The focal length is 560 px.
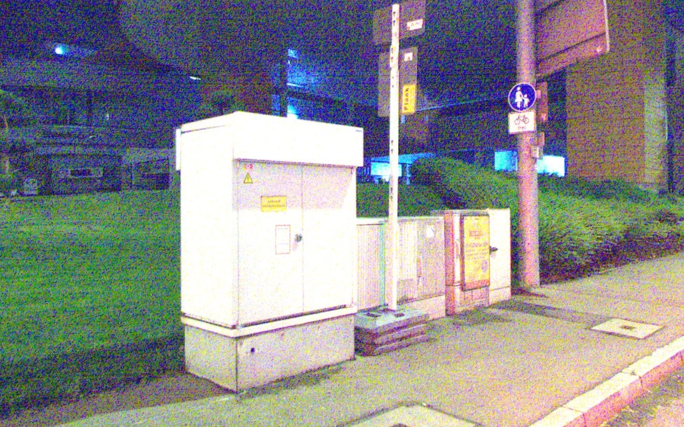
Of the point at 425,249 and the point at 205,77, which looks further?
the point at 205,77

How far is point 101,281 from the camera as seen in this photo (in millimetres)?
5901

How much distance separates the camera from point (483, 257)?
7088 mm

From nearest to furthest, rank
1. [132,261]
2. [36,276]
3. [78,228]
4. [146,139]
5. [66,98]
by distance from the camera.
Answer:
[36,276] < [132,261] < [78,228] < [66,98] < [146,139]

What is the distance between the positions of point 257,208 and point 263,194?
10 centimetres

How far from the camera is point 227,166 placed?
3.87 m

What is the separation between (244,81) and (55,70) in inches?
669

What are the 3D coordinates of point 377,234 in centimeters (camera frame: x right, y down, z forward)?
(34, 20, 557)

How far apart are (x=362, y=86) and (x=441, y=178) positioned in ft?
120

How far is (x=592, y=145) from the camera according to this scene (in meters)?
26.3

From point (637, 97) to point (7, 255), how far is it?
2568 cm

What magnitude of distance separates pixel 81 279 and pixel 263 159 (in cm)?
308

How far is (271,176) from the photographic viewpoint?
4089 mm

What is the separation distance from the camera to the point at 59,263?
6.16 metres

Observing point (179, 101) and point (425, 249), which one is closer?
point (425, 249)

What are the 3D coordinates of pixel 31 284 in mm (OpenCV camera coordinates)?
(-3140, 689, 5426)

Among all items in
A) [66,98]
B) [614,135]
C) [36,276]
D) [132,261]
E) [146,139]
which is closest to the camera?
[36,276]

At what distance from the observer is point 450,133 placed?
47.8m

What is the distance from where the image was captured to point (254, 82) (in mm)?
45007

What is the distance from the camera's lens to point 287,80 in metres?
47.4

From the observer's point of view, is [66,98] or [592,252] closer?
[592,252]

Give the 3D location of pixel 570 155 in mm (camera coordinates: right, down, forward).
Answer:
(10611, -2629, 26938)

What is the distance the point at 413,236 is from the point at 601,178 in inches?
899
